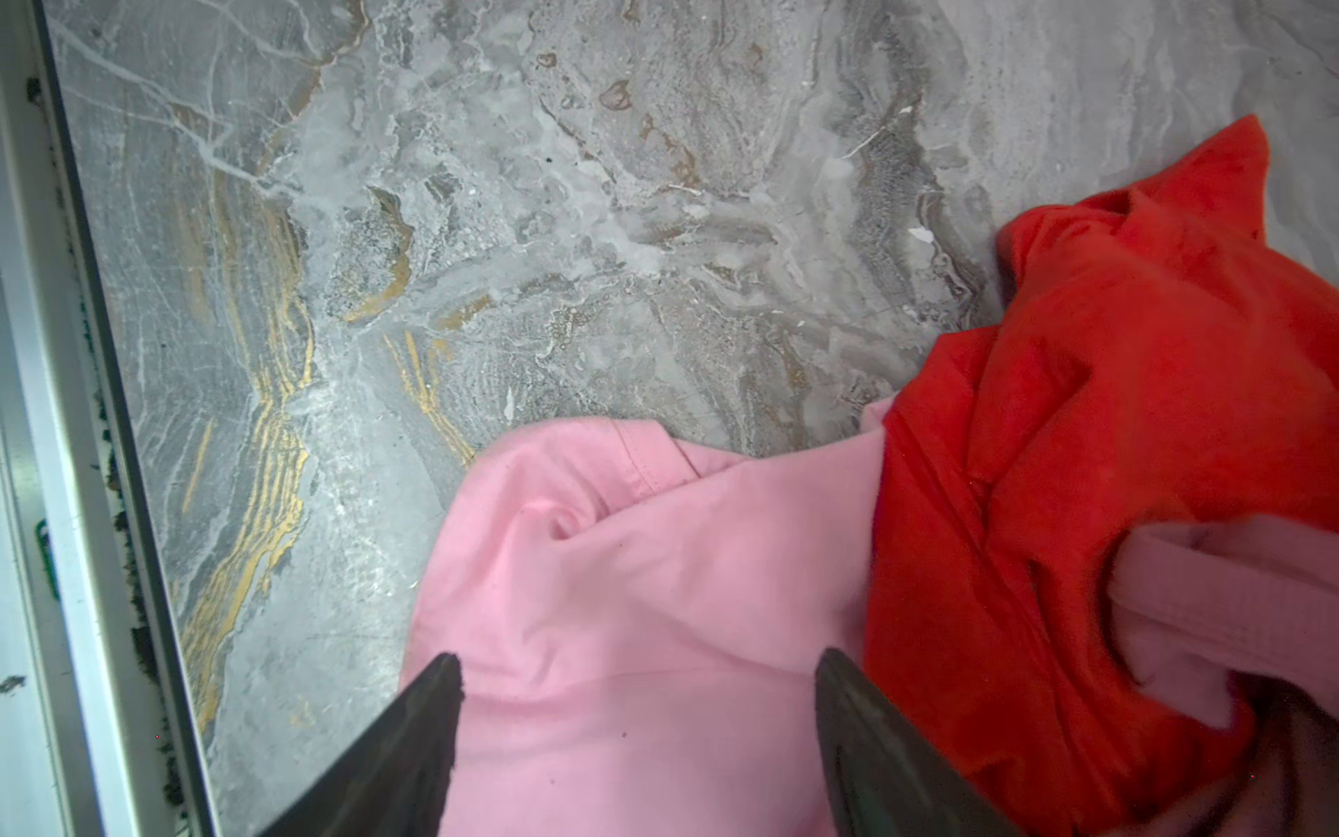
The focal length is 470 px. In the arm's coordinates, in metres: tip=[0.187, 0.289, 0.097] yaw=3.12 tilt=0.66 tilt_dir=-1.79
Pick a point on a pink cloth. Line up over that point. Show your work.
Pink cloth: at (653, 579)
Spot straight below the gripper: (602, 603)
Error right in the image ~ 0.017 m
Error up in the image ~ 0.008 m
Image right, in the arm's axes = (cos(yaw), sin(yaw)) = (cos(3.12), sin(3.12)) = (-1.000, 0.022)
Image up, in the arm's axes = (-sin(yaw), cos(yaw)) = (-0.022, -1.000)
Move = error right * image right + error up * image up = 0.017 * (-1.000, 0.022) + 0.008 * (-0.022, -1.000) = (-0.017, -0.008) m
New position = tip + move = (0.187, 0.289) + (-0.017, -0.008) = (0.170, 0.281) m
Distance to move = sqrt((-0.017)**2 + (-0.008)**2) = 0.019 m
Lined up to begin with (within 0.02 m)? 0.019 < 0.02, so yes
